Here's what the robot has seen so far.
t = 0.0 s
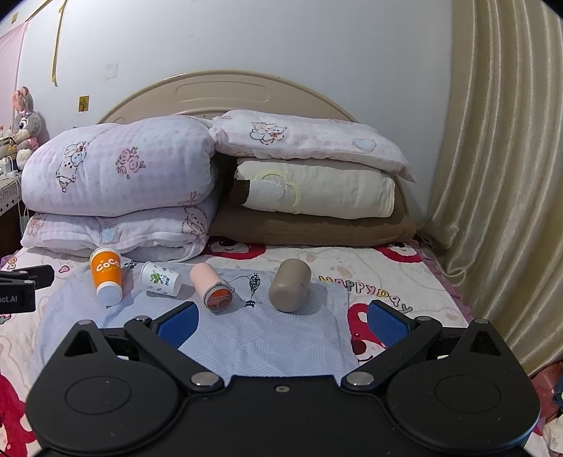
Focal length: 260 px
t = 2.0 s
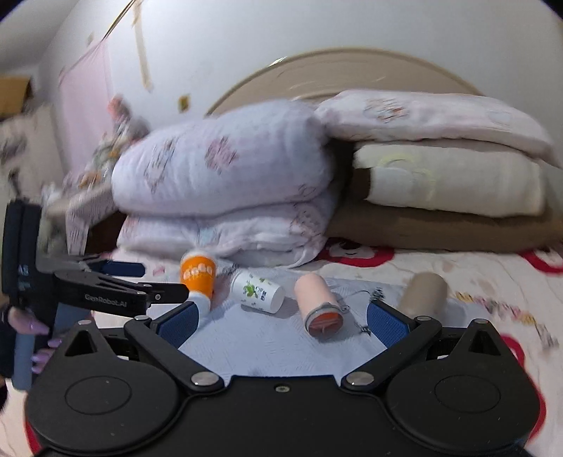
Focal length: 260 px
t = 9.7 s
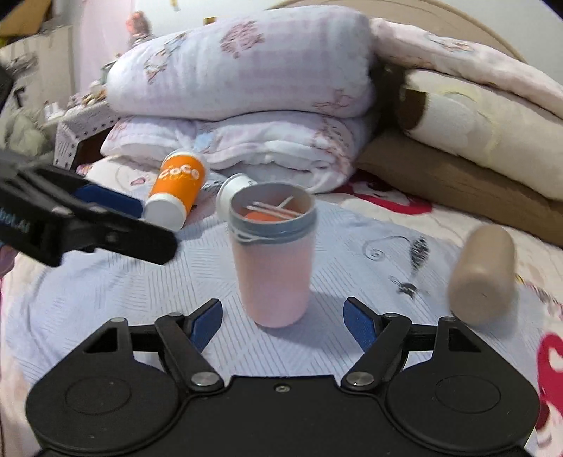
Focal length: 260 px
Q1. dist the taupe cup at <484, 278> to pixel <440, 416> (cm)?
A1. 21.1 centimetres.

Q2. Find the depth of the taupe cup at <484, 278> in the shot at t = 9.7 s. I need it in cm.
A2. 18.5 centimetres.

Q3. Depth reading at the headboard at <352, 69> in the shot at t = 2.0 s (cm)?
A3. 76.3 centimetres.

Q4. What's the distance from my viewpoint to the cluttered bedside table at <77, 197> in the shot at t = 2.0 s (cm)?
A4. 105.7 centimetres.

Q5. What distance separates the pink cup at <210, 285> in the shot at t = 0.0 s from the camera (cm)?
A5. 49.7 centimetres.

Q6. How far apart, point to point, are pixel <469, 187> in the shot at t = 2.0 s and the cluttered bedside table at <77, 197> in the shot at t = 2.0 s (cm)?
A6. 160.4 centimetres.

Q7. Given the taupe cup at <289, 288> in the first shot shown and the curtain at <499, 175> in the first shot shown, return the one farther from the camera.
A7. The curtain.

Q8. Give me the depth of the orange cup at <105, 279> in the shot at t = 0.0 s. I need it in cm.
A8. 46.7 centimetres.

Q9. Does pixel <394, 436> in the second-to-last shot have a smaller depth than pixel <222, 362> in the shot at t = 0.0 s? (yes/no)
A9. Yes.

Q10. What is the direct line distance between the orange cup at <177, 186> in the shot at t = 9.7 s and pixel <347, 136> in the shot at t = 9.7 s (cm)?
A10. 30.4 centimetres.

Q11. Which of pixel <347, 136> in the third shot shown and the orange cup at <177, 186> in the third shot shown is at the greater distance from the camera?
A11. Pixel <347, 136> in the third shot shown.

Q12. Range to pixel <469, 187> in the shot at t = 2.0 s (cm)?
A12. 44.8 centimetres.

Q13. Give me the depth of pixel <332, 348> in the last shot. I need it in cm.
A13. 20.9 centimetres.

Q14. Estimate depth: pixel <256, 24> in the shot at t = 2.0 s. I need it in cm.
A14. 82.4 centimetres.

